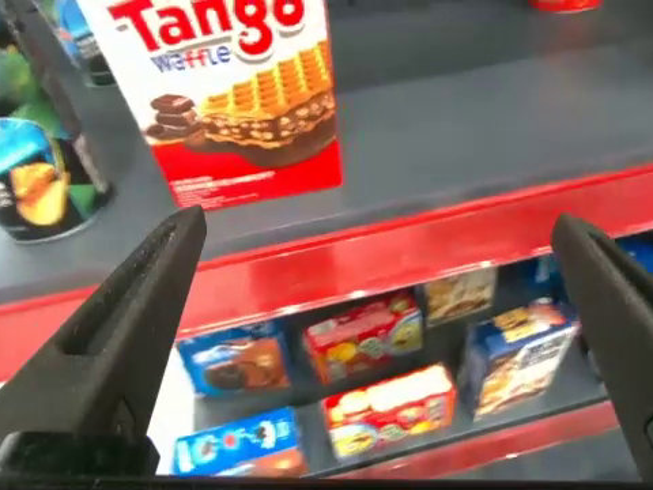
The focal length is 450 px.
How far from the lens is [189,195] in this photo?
0.249 meters

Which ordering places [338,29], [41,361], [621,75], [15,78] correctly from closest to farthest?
[41,361]
[15,78]
[621,75]
[338,29]

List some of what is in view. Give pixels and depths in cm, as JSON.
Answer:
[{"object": "dark chip can", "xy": [10, 138], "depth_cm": 21.2}]

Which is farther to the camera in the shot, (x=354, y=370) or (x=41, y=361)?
(x=354, y=370)

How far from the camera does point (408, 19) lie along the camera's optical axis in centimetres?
42.6

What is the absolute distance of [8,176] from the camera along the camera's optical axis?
8.72 inches

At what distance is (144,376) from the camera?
0.090 meters

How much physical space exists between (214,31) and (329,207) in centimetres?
10.5

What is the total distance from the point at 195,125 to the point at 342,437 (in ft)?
1.287

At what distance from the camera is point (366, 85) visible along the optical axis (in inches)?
13.40

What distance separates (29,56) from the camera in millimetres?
206

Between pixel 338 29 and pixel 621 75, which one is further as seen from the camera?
pixel 338 29

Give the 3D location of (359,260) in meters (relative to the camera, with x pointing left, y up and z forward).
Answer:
(-0.018, -0.009, 0.244)

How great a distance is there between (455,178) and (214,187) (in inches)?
5.35

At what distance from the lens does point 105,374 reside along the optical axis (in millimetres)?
76

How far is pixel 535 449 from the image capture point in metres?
0.556

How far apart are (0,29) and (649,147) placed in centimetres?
33.7

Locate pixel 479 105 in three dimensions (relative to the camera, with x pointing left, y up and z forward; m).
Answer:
(-0.107, 0.097, 0.308)
